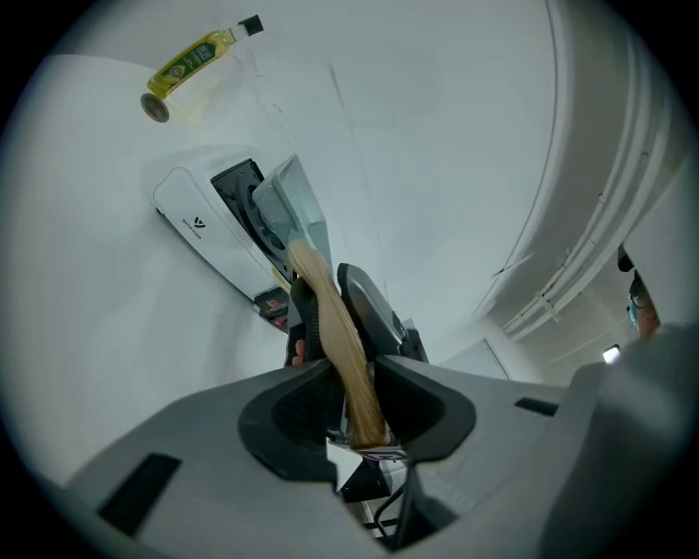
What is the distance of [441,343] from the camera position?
2190 millimetres

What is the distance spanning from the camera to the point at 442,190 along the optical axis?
1.583 feet

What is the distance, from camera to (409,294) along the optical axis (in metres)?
0.91

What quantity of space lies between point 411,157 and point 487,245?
0.78 meters

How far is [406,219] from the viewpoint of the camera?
538 mm

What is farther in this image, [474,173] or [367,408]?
[474,173]

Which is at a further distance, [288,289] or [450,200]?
[450,200]

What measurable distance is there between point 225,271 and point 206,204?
0.09m

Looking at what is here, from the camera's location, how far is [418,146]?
36.4cm

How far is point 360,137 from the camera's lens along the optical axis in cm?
32.3

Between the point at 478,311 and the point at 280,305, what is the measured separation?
242.9 cm

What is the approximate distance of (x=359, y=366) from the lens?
3.52 inches

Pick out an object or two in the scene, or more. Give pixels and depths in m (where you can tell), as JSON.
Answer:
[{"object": "handle", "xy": [336, 332], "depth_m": 0.095}, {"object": "bottle", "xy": [197, 61]}, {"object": "pan", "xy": [294, 206]}]

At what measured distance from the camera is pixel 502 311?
2.13 meters

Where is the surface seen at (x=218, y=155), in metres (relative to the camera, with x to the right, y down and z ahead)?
(-0.190, -0.179, 0.166)

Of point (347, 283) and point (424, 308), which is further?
point (424, 308)

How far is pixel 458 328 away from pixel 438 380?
2.54m

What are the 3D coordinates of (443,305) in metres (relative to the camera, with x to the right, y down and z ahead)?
(0.747, 0.209, 1.213)
